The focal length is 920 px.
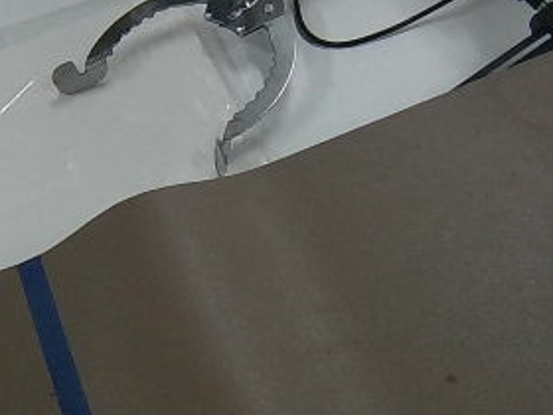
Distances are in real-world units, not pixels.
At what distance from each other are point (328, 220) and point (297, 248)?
17mm

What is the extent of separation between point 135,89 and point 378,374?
30.6cm

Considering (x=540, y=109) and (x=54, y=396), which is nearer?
(x=54, y=396)

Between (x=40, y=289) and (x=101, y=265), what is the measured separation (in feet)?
0.08

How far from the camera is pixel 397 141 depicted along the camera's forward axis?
14.73 inches

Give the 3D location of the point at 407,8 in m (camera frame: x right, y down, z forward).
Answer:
(0.079, -0.120, 0.586)

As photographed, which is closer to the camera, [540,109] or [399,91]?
[540,109]

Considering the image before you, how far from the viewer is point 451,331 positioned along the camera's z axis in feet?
1.04

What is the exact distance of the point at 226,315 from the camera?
0.33 m

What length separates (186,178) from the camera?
0.51m

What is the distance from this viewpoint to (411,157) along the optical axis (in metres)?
0.37

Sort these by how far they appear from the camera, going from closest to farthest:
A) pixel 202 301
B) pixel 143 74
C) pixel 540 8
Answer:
1. pixel 202 301
2. pixel 540 8
3. pixel 143 74

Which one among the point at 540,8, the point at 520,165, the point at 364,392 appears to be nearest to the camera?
the point at 364,392

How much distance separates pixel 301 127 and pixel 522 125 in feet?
0.59

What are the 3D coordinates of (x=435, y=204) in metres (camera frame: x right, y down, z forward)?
(0.059, -0.001, 0.353)

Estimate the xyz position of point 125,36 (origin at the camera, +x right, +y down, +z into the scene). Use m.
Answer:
(-0.097, -0.109, 0.591)

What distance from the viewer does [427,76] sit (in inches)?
21.59

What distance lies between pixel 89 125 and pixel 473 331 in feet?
1.00

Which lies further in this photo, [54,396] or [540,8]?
[540,8]

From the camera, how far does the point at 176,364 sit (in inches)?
12.59

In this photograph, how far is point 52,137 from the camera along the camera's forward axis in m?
0.55

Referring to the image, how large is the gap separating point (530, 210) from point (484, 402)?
0.264ft

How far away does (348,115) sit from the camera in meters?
0.54
